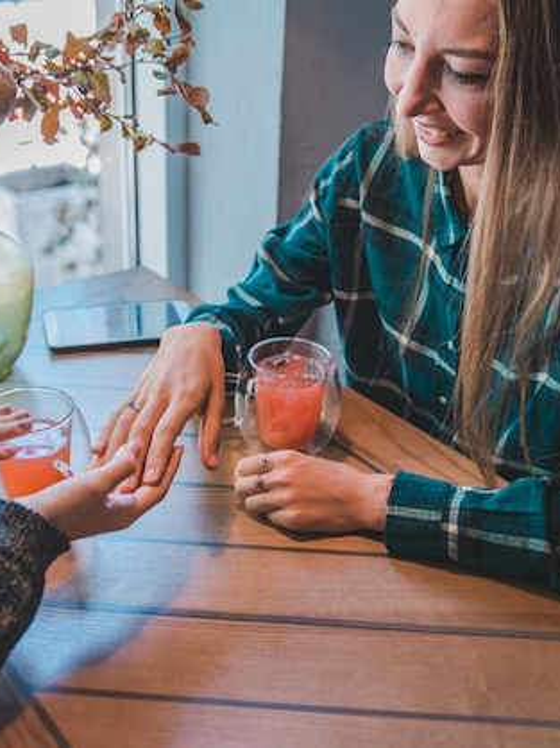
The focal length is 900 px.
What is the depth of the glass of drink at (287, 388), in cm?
104.4
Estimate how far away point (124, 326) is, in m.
1.343
